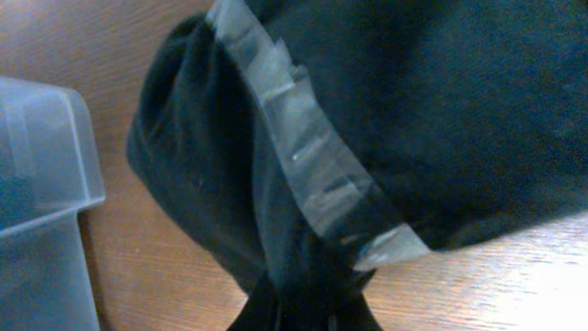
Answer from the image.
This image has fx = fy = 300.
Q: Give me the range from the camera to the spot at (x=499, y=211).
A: 92 mm from the camera.
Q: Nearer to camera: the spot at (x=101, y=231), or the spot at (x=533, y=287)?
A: The closer one is the spot at (x=533, y=287).
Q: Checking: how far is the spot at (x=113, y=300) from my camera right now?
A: 188 mm, roughly.
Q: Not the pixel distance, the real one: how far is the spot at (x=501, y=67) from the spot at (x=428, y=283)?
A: About 74 mm, straight-line.
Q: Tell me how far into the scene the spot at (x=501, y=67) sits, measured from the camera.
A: Roughly 86 mm.
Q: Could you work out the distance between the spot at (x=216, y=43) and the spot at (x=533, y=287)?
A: Approximately 141 mm.
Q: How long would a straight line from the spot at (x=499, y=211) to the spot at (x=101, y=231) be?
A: Best guess: 207 mm.
